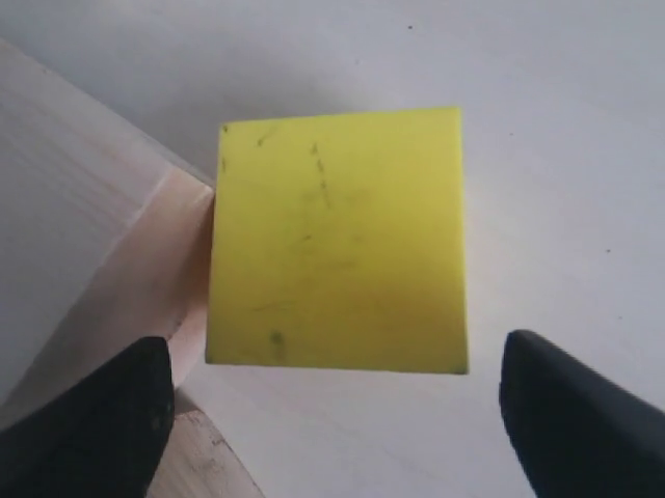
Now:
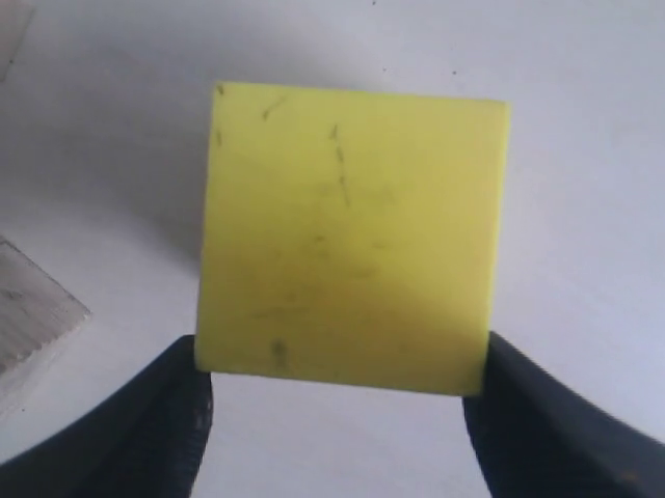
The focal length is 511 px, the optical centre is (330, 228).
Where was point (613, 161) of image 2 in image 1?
out of view
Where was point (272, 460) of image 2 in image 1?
out of view
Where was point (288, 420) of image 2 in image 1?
out of view
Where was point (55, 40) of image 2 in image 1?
hidden
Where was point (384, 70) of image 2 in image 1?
[616, 312]
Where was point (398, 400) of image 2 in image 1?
out of view
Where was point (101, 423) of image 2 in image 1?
on the gripper
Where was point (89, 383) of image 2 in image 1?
out of view
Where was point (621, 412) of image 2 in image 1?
out of view
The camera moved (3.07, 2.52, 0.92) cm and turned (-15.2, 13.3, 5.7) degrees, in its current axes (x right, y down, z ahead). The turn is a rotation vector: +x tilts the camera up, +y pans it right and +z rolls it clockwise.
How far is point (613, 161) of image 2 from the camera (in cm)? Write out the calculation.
In image 1: out of view, so can't triangulate
Depth ≈ 16.7 cm
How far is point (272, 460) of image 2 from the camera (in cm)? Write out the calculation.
In image 1: out of view, so can't triangulate
Depth ≈ 17.5 cm
